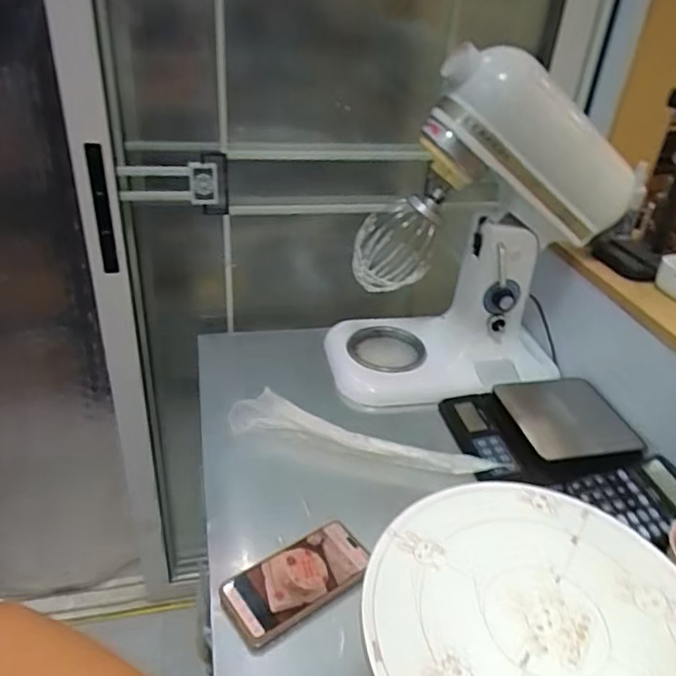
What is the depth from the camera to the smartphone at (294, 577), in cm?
63.7
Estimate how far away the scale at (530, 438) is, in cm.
86.2
